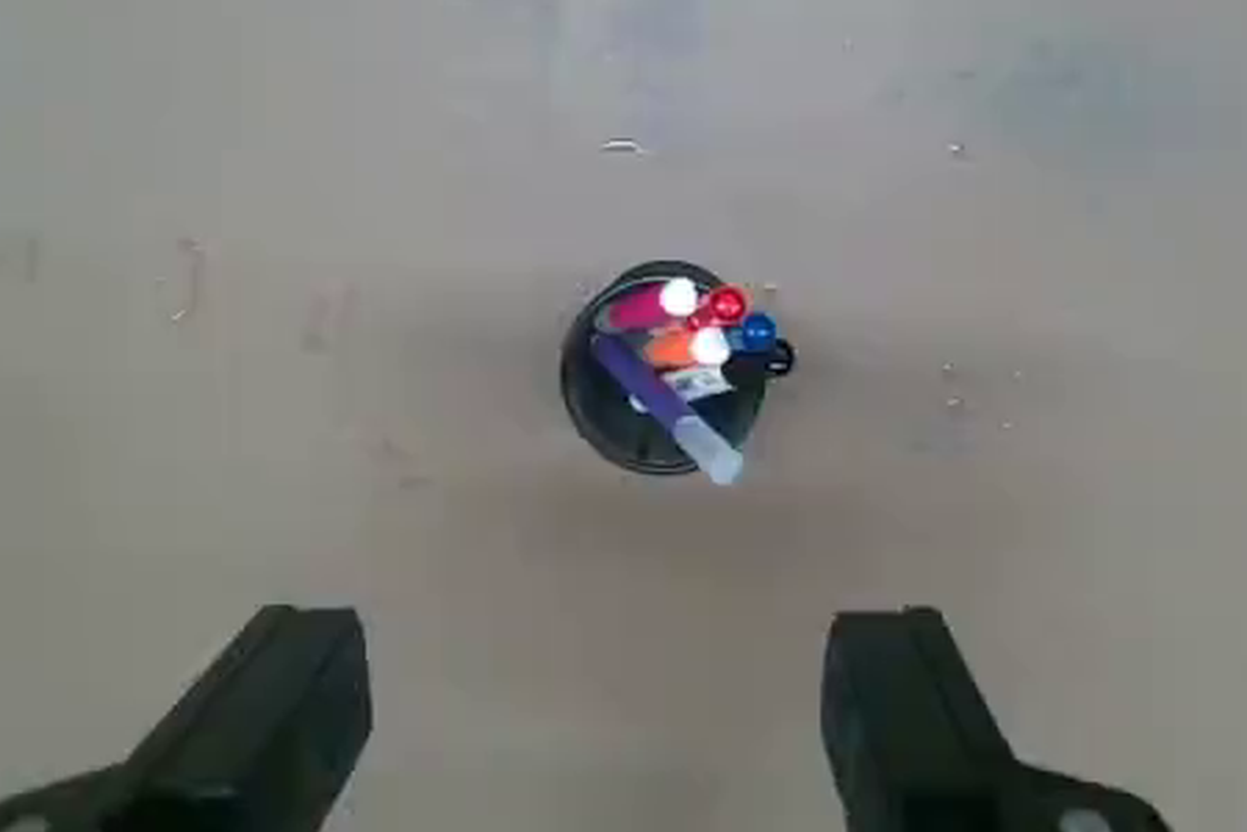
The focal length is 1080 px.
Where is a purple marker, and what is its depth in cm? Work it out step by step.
Position in the image: (619, 359)
Edge pixels: (597, 337), (736, 476)
Span in the image = √((736 - 597)² + (476 - 337)²) = 197 px
Real span ≈ 8.5 cm
Depth = focal length · real span / span in the image = 1080 · 8.5 / 197 = 46.6 cm
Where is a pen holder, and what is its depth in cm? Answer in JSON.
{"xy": [599, 409], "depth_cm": 47.0}
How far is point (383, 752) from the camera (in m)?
0.594
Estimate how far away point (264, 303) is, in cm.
56.3
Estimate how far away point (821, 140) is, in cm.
54.9
